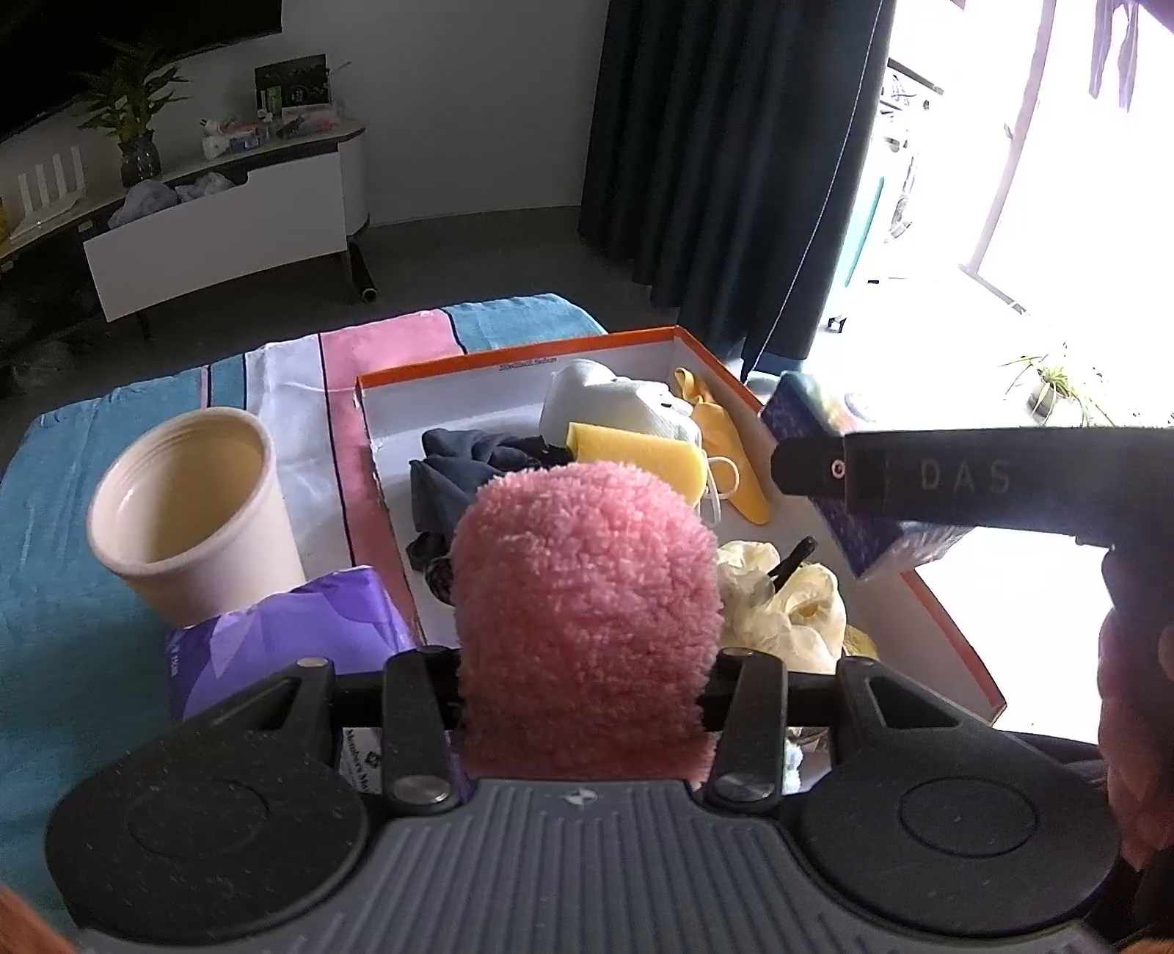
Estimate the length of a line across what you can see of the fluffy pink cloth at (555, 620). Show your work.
True span ≈ 5.0 cm
Edges: (455, 617), (722, 625)
Apparent span = √((722 − 455)² + (625 − 617)²) = 267 px
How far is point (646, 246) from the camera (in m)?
1.25
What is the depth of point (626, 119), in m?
1.20
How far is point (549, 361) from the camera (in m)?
0.34
